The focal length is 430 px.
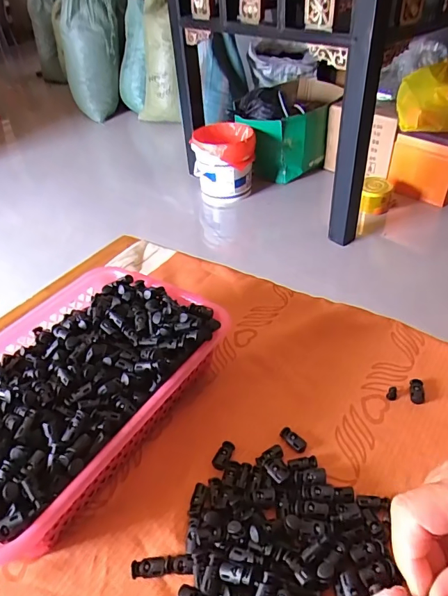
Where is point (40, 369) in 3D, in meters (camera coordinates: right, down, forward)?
(-0.178, 0.070, 0.414)

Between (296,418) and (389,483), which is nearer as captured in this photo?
(389,483)

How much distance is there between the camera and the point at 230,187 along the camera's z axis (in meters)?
1.824

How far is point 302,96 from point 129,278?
6.808ft

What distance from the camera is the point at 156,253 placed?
70.1 cm

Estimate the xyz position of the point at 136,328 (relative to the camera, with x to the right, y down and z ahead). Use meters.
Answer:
(-0.094, 0.033, 0.453)

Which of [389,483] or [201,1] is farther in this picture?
[201,1]

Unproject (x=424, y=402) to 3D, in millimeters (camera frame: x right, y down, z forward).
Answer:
(212, 111, 450)

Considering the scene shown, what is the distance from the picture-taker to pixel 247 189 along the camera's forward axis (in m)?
1.847

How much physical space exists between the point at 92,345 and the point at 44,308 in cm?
12.1

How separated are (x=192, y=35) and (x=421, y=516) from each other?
174.1 cm

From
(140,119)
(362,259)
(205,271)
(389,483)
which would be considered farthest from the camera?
(140,119)

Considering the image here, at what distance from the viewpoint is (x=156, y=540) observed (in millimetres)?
358

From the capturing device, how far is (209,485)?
0.385 m

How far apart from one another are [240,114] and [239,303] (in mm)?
1427

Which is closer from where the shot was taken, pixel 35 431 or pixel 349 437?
pixel 35 431

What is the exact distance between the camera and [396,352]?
19.99 inches

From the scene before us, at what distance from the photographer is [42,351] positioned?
447mm

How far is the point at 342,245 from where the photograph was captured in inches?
64.14

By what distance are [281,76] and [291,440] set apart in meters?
2.167

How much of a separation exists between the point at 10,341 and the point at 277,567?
0.355 meters

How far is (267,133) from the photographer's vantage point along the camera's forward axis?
184.9cm

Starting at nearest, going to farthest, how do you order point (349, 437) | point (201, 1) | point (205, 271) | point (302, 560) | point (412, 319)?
point (302, 560), point (349, 437), point (205, 271), point (201, 1), point (412, 319)
